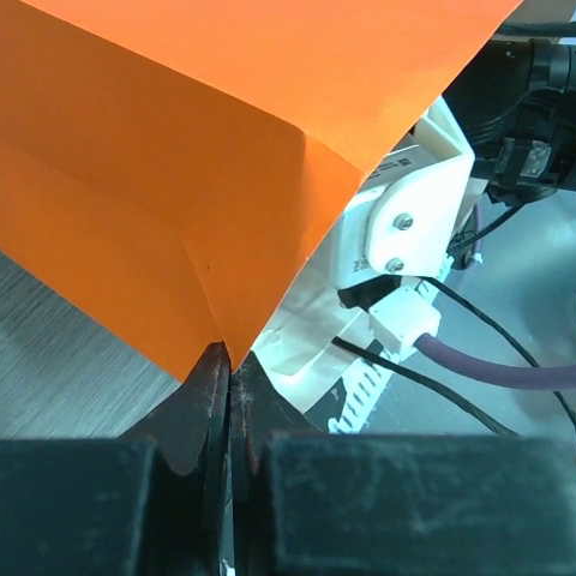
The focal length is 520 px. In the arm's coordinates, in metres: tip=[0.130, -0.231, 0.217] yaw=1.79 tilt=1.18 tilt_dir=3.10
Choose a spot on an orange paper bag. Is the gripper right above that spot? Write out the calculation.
Orange paper bag: at (149, 138)
Spot straight below the gripper: (61, 386)
Gap right in the picture ≈ -0.036 m (as if seen from straight overhead; perspective puts the point's pixel right of the landing spot)
Gap up in the picture ≈ 0.045 m
Picture right, in the arm's axes = (cos(yaw), sin(yaw)) = (cos(1.79), sin(1.79)) = (-0.217, 0.976)
Picture up, in the arm's axes = (-sin(yaw), cos(yaw)) = (-0.976, -0.217)
Move = gap right × picture right + gap up × picture up = -0.036 × (-0.217, 0.976) + 0.045 × (-0.976, -0.217) = (-0.036, -0.045) m
Target = tip + move = (0.130, -0.231) + (-0.036, -0.045) = (0.094, -0.276) m
Length of the move = √((-0.036)² + (-0.045)²) = 0.058 m
Lined up (within 0.02 m)? 0.058 ≥ 0.02, so no
